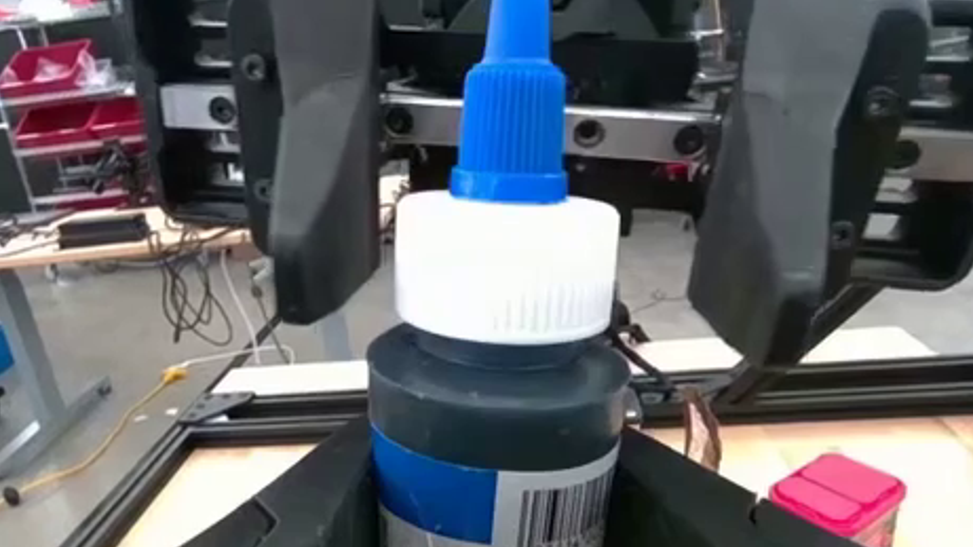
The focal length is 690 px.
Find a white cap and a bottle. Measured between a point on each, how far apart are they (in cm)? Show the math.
White cap: at (505, 265), depth ≈ 7.7 cm
Bottle: at (499, 376), depth ≈ 8.2 cm
Difference in the image plane ≈ 1.3 cm
Depth difference = 8.2 − 7.7 = 0.5 cm
Distance = √(difference in the image plane² + depth difference²) = √(1.3² + 0.5²) = 1.4 cm
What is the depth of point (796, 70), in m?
0.111
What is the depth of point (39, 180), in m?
4.515
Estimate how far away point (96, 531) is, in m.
0.531
